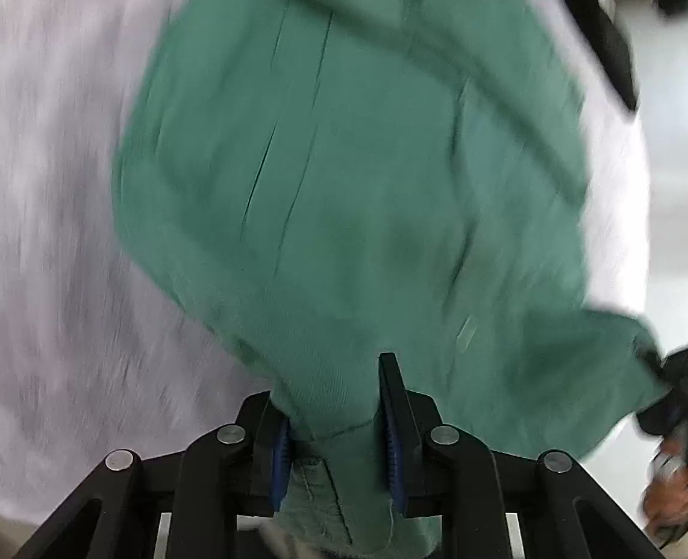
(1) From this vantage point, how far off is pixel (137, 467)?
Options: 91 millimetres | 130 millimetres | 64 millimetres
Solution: 64 millimetres
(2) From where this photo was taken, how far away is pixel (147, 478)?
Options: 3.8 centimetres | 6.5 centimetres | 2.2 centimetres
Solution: 6.5 centimetres
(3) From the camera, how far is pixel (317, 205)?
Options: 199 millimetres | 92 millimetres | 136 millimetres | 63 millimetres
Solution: 199 millimetres
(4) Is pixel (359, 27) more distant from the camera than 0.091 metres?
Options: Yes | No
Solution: Yes
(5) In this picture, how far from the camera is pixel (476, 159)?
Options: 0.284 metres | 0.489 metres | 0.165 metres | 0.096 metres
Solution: 0.284 metres
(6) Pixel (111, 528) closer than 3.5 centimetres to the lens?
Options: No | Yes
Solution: No
